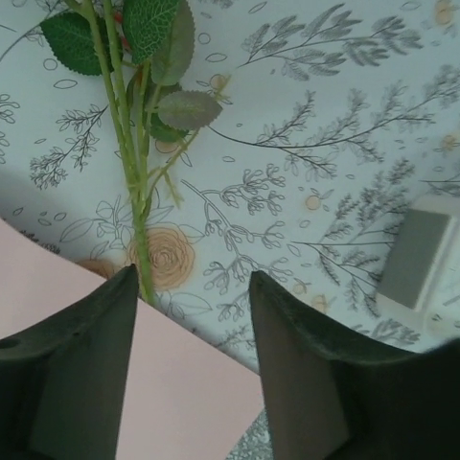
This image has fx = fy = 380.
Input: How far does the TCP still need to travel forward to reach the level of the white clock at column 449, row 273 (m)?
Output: Approx. 0.035 m.
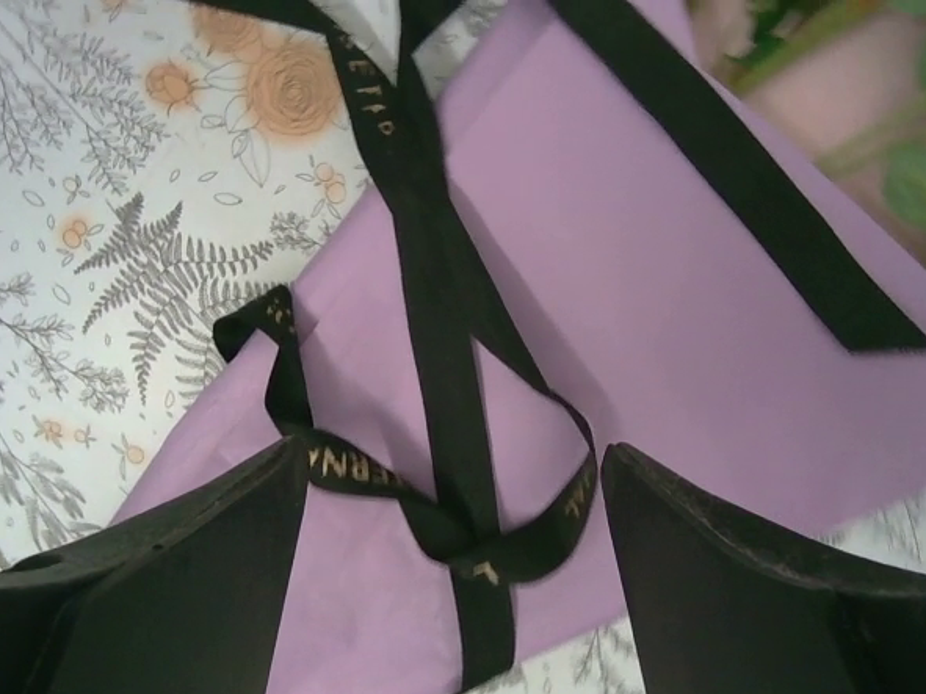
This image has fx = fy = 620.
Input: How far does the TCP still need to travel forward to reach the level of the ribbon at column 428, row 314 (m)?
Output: Approx. 0.100 m.
